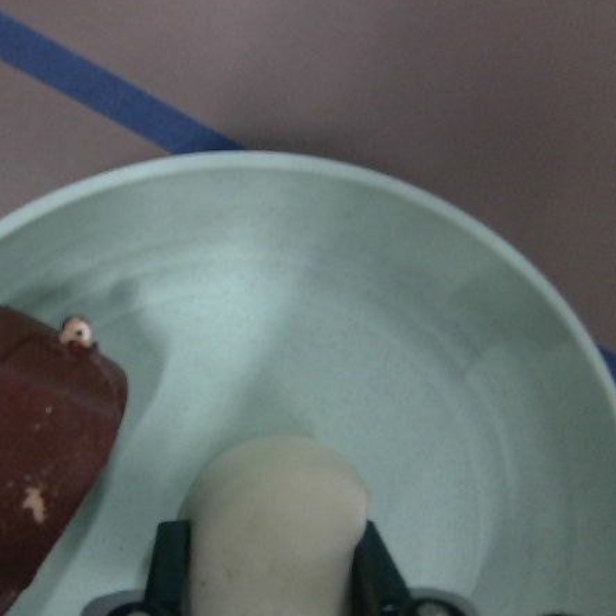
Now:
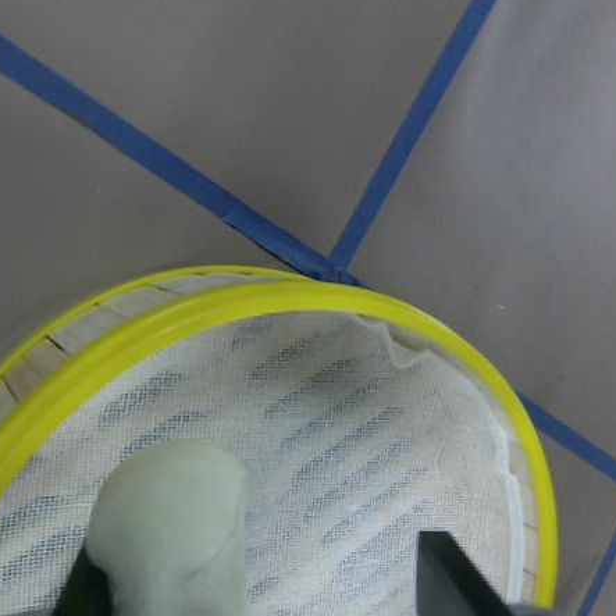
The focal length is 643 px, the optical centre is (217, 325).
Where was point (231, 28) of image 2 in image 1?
out of view
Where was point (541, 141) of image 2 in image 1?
out of view
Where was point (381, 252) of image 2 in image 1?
out of view
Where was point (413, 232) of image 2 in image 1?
out of view
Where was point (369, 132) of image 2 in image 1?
out of view
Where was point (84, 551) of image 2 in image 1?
on the gripper
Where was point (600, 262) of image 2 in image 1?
out of view
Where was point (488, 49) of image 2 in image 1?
out of view
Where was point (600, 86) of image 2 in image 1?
out of view
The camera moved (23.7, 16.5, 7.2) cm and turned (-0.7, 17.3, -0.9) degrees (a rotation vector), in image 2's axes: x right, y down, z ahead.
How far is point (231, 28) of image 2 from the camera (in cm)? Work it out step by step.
Match in image 1: out of view, so can't triangulate
Depth by eye ~ 22.5 cm
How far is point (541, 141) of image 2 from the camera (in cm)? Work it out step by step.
Match in image 1: out of view, so can't triangulate
Depth by eye ~ 29.1 cm
